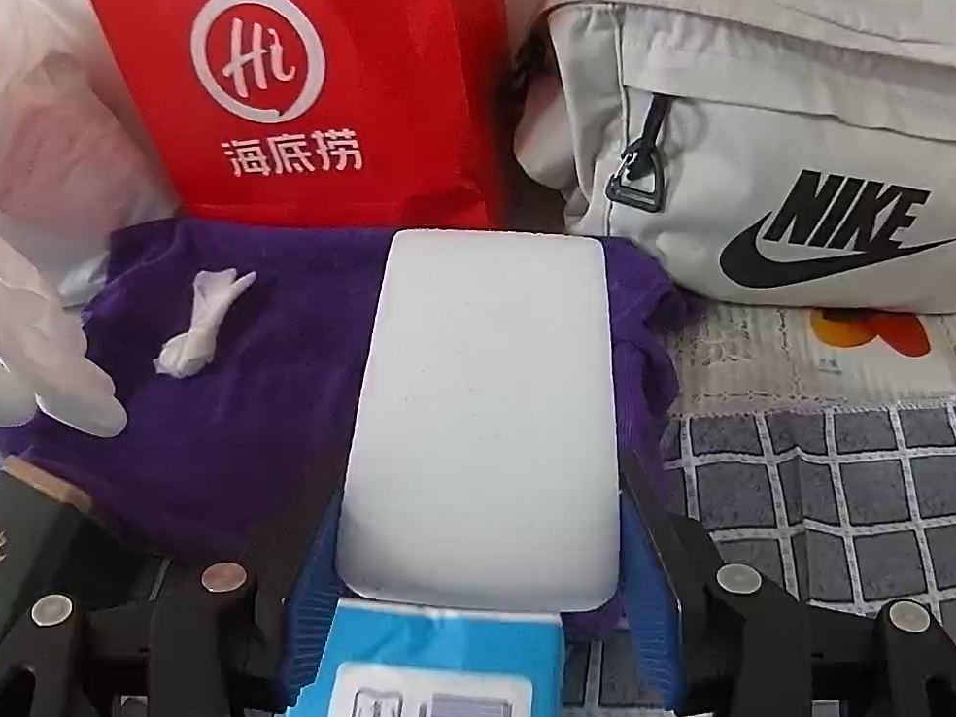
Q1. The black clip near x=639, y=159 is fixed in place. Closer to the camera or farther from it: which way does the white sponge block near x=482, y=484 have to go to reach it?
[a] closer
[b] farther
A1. [b]

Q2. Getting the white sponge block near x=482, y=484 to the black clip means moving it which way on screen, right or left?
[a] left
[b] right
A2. [b]

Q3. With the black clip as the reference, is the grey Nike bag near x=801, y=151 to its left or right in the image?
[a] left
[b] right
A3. [b]

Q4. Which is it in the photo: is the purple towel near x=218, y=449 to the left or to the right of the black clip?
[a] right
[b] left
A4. [b]

